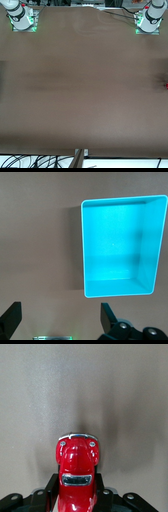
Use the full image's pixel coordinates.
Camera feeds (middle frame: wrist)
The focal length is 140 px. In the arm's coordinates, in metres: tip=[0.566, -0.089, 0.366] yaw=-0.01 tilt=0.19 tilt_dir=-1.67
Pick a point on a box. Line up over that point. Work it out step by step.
Box: pixel (150, 241)
Spot straight below the gripper: (68, 243)
Error right in the image ≈ 0.274 m
Error up in the image ≈ 0.017 m
Image right, in the arm's axes = (cos(yaw), sin(yaw)) = (cos(-0.01), sin(-0.01)) = (1.000, -0.010)
Image up, in the arm's axes = (-sin(yaw), cos(yaw)) = (0.010, 1.000)
Move = error right × image right + error up × image up = 0.274 × (1.000, -0.010) + 0.017 × (0.010, 1.000) = (0.274, 0.014) m
Goal = tip + move = (0.566, -0.089) + (0.274, 0.014) = (0.840, -0.075) m
Distance to move = √(0.274² + 0.014²) = 0.274 m
Lined up before the move (within 0.02 m)? 0.274 ≥ 0.02, so no
